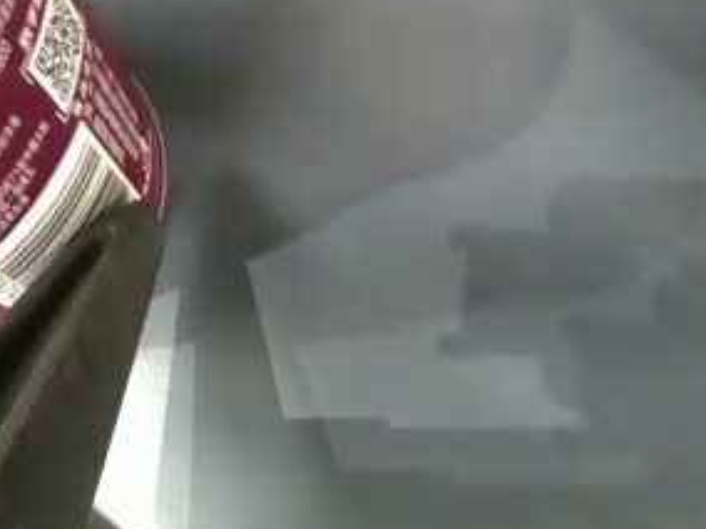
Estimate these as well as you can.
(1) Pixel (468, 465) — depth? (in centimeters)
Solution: 14.3
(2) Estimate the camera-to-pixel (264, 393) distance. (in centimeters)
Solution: 14.4
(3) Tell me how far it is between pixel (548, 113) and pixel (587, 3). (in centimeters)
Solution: 2.7
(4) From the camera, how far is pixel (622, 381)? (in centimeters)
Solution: 14.8
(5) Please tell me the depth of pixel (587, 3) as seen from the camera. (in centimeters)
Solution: 16.6
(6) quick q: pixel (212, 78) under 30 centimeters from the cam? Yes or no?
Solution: Yes.
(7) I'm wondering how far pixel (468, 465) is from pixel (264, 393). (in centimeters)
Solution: 3.8
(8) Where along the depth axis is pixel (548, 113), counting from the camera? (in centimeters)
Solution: 16.0
